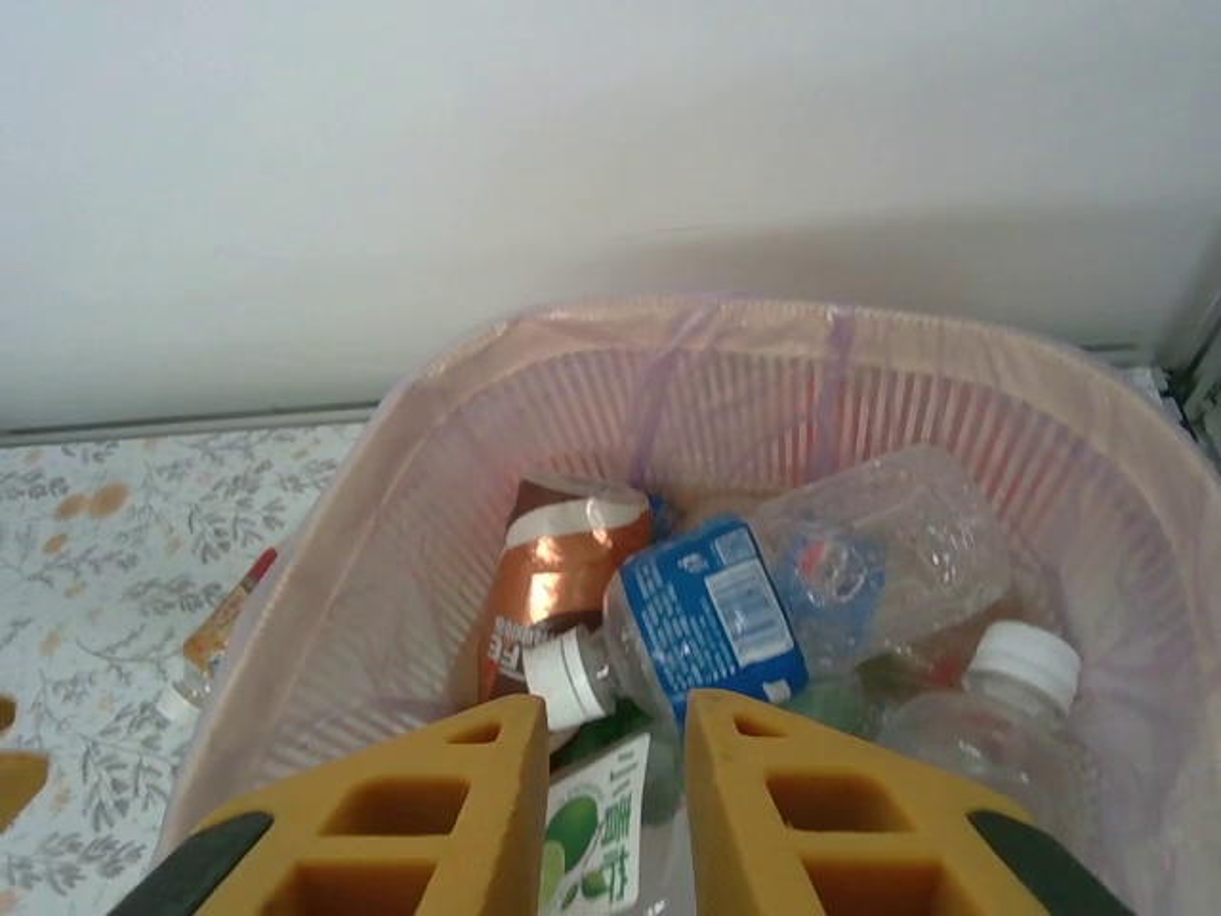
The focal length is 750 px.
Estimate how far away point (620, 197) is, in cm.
52.6
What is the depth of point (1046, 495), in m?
0.231
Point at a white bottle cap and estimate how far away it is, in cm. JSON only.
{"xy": [558, 678], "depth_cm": 25.7}
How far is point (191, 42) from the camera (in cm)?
45.9
